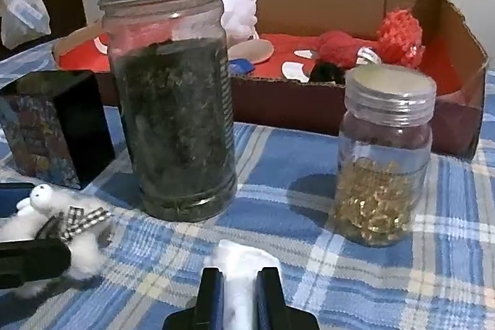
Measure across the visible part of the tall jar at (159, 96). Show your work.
True size ≈ 5.2 cm
Edges: (120, 103), (229, 85)
Size in pixels = √((229 − 120)² + (103 − 85)²) = 110 px
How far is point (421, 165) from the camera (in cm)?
15.8
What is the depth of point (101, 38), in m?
0.375
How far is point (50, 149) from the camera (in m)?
0.222
